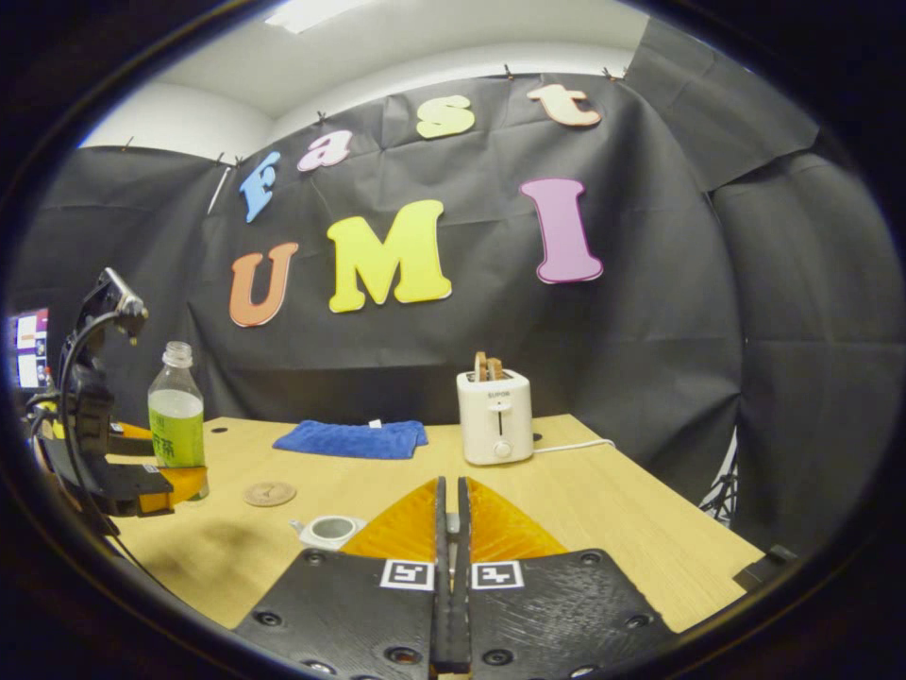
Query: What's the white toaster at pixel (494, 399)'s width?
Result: 4.8 inches
